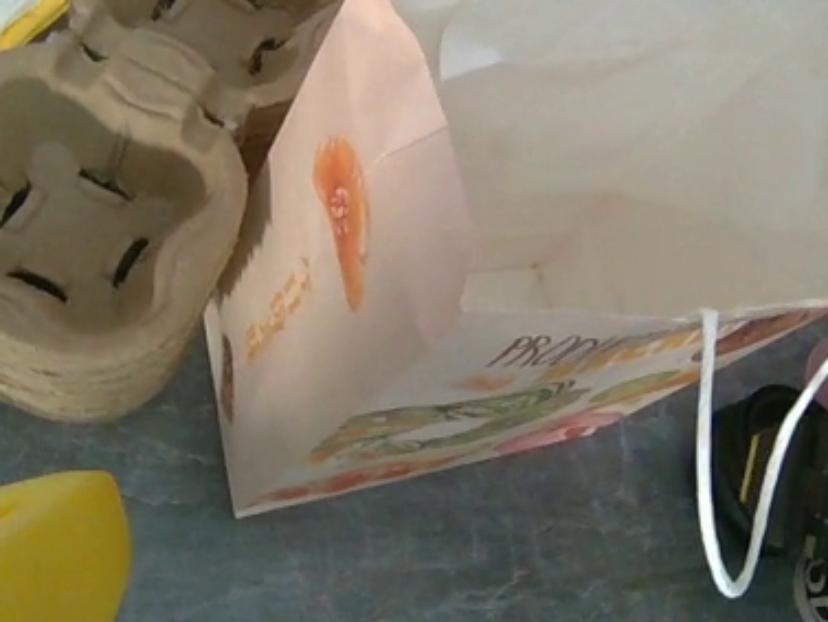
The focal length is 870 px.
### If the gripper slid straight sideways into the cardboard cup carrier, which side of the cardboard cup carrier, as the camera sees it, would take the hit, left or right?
Right.

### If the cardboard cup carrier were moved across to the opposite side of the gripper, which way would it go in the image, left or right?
Right.

